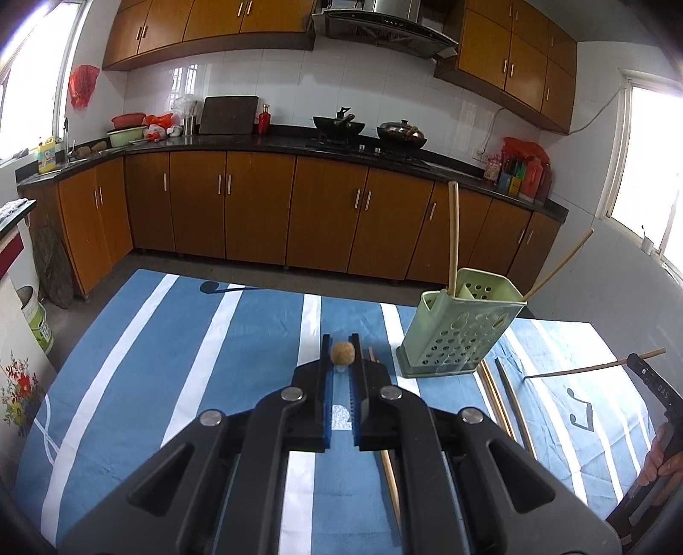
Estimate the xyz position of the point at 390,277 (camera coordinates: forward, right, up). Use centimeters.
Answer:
(163.5, 31.5, 0.5)

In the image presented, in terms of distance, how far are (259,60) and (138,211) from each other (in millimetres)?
1304

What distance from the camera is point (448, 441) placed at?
5.9 cm

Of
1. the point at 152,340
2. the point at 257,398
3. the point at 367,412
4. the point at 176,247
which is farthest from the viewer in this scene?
the point at 176,247

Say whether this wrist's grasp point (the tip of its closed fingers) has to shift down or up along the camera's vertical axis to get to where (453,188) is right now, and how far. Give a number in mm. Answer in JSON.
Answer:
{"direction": "up", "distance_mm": 103}

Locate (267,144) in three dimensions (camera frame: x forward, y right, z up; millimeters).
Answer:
(1203, -379, 698)

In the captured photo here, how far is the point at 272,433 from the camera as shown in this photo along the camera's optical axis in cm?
5.6

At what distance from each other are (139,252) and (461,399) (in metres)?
1.972

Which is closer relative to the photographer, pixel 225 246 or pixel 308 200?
pixel 308 200

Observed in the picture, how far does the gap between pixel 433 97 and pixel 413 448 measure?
81.00 inches

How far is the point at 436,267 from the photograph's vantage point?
159.9cm

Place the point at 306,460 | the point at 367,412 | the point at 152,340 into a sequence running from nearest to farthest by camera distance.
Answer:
the point at 367,412
the point at 306,460
the point at 152,340

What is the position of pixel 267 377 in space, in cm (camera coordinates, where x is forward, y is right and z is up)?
(28.5, -8.6, -11.7)

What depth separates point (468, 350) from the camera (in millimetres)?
308

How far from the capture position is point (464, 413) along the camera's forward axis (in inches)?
2.40

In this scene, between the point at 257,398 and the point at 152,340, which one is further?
the point at 152,340

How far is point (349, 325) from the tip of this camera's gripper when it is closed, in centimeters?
26.2

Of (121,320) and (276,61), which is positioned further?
(276,61)

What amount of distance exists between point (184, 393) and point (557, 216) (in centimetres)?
218.0

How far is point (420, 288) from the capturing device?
66.86 inches

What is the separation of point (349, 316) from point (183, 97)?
200.5 cm

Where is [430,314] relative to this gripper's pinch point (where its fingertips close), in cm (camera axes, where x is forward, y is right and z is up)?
(14.8, 10.0, -0.6)

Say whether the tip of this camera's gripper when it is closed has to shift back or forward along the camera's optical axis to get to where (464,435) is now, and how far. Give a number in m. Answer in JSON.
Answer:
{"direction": "back", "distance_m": 0.076}

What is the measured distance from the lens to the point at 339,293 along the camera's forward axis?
152.2 centimetres

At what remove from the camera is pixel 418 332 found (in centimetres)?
30.5

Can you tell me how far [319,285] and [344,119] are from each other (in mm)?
955

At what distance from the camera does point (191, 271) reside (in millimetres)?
1422
